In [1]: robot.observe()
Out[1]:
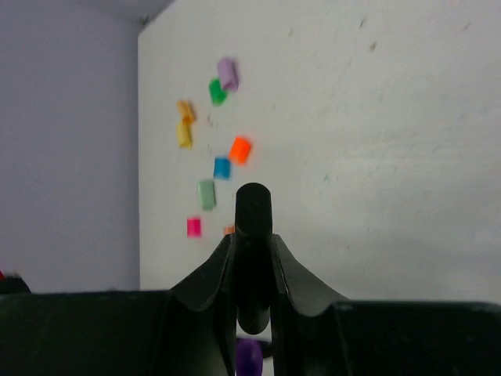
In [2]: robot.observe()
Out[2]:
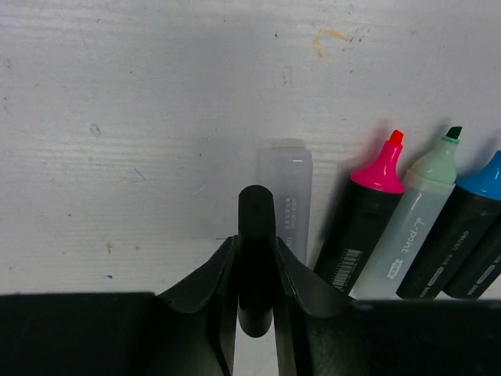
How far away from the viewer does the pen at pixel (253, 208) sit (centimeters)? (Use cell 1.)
10.6
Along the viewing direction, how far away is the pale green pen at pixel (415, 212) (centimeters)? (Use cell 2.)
14.9
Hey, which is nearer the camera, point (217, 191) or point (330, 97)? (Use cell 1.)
point (330, 97)
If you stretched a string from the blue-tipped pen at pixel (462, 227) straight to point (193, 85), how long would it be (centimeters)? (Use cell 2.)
14.7
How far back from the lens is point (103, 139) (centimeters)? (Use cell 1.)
68.0
